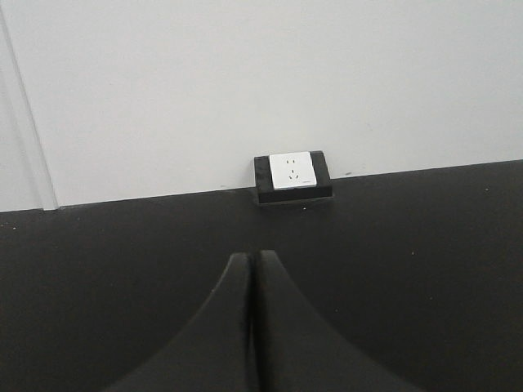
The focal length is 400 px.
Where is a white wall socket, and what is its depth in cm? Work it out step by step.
Location: (291, 167)
Edges: (271, 172), (313, 168)
Apparent size = √((313 - 271)² + (172 - 168)²) = 42 px
True size ≈ 8.5 cm
Depth = focal length · true size / apparent size = 400 · 8.5 / 42 = 81.0 cm
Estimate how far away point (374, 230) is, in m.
0.66
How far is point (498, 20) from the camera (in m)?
0.77
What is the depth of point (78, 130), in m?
0.80
